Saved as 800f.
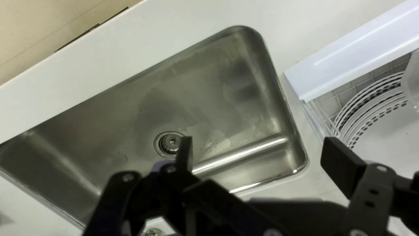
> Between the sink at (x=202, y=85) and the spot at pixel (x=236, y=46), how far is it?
0.132m
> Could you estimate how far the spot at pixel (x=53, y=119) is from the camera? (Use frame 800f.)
0.687m
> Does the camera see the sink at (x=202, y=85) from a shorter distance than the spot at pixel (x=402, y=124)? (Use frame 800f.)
no
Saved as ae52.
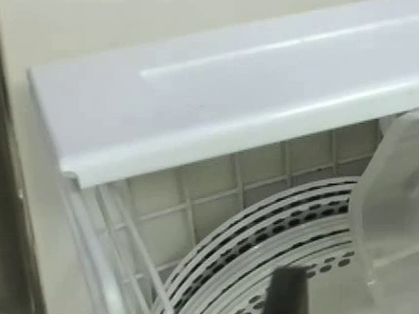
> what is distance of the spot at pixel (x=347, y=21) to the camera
0.372m
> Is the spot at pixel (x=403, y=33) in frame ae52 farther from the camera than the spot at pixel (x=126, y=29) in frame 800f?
no
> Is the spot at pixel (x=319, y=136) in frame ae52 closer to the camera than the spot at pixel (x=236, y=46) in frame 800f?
yes
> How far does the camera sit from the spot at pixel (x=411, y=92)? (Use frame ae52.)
0.313m
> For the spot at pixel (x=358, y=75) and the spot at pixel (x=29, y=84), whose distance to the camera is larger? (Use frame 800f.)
the spot at pixel (x=29, y=84)
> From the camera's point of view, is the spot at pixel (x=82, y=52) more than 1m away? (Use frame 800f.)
no
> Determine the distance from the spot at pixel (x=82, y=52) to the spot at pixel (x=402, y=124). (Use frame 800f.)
0.637m
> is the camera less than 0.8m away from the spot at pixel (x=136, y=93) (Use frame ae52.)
yes
